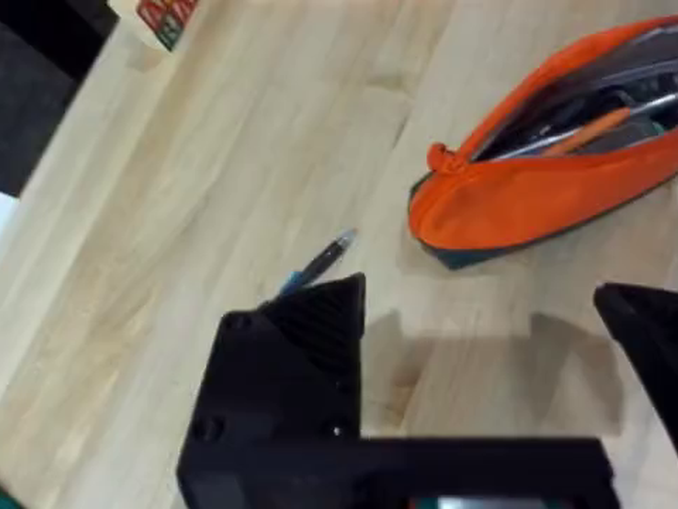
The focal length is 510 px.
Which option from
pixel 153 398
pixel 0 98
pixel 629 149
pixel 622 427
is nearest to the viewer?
pixel 629 149

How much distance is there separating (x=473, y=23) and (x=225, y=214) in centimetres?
27.3

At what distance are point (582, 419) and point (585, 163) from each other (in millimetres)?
175

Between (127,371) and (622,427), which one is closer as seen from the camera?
(622,427)

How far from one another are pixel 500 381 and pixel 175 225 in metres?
0.298

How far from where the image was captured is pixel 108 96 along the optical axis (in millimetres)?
511

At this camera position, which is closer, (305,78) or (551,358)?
(551,358)

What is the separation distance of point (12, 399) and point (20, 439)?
0.113ft

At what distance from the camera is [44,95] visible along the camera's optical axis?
167.0cm

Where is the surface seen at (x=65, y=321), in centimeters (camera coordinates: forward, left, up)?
(45.7, 23.5, -5.8)

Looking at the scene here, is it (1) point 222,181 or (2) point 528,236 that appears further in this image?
(1) point 222,181

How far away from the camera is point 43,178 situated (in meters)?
0.503

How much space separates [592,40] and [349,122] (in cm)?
19.9

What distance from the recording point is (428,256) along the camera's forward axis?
0.401 metres

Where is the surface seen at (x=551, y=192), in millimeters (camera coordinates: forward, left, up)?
(316, -133, 38)

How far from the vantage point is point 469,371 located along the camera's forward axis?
0.372m

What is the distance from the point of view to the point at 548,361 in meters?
0.362

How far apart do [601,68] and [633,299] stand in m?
0.217

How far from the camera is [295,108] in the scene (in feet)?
1.517

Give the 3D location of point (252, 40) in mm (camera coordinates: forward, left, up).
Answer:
(492, 81, 201)

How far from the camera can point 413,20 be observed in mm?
460

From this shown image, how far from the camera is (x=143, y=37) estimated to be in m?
0.492

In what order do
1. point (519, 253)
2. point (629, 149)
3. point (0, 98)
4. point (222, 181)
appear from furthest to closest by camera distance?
point (0, 98), point (222, 181), point (519, 253), point (629, 149)
